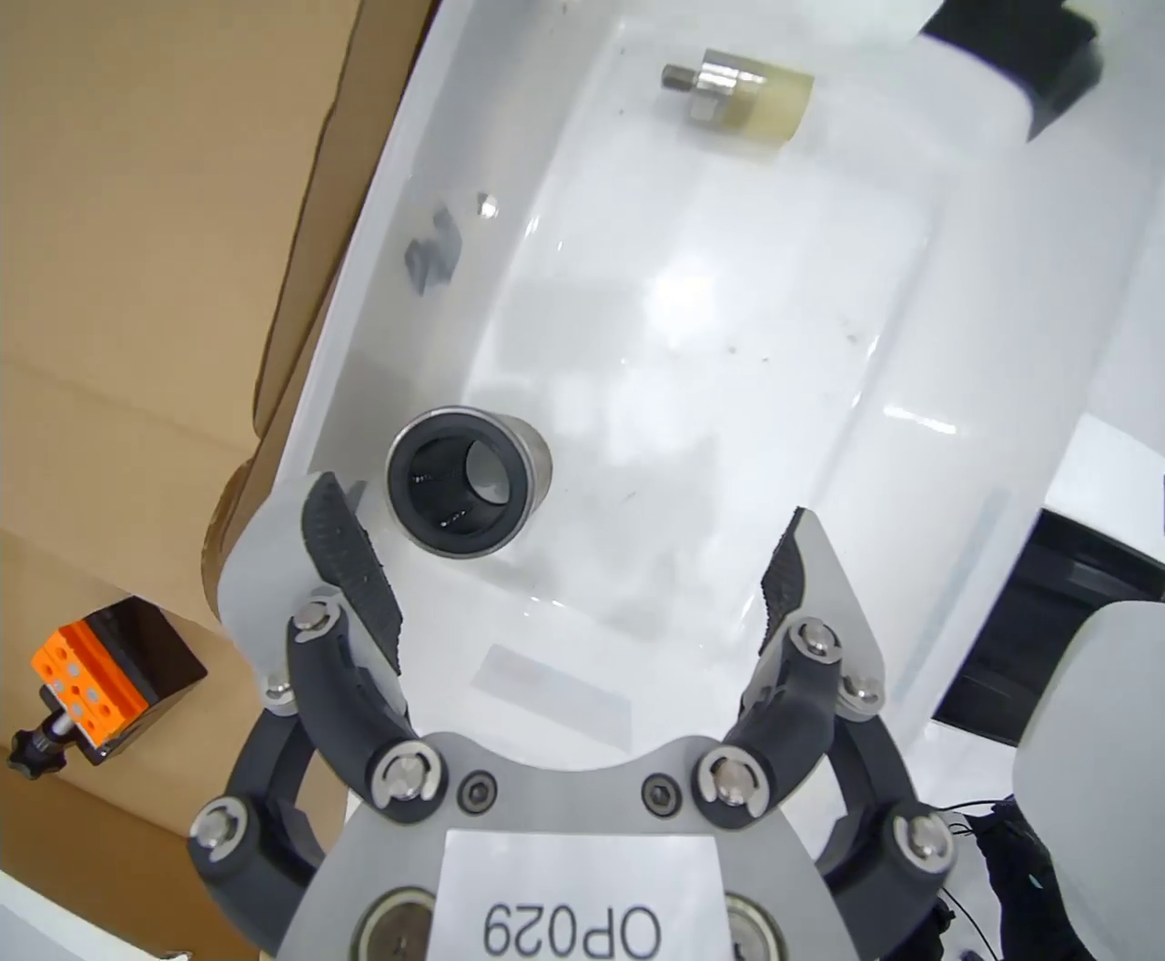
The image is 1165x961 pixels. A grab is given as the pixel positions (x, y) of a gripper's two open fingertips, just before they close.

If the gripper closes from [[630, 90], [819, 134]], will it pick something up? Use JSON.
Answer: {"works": true}

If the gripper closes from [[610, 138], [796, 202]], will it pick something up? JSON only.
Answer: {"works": false, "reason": "misses"}

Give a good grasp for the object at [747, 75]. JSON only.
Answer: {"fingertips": [[633, 77], [817, 145]]}

